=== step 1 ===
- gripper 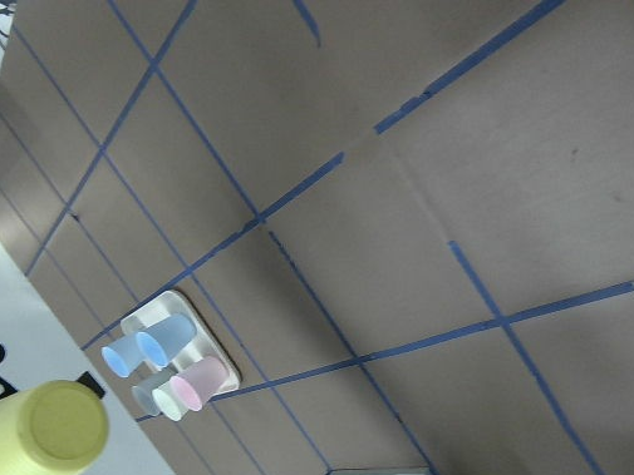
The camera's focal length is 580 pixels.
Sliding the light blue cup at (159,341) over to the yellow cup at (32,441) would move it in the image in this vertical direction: down.
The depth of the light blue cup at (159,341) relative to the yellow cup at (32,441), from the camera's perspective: farther.
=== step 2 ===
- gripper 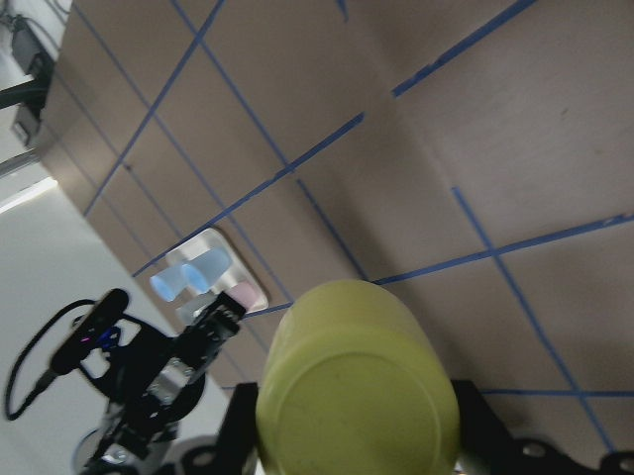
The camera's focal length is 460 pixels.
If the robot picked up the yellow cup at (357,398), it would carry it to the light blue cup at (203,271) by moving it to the left in the frame.
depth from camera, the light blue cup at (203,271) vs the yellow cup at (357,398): farther
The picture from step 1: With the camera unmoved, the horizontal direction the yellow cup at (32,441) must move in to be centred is right.
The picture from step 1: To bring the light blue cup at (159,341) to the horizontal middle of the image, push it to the right.
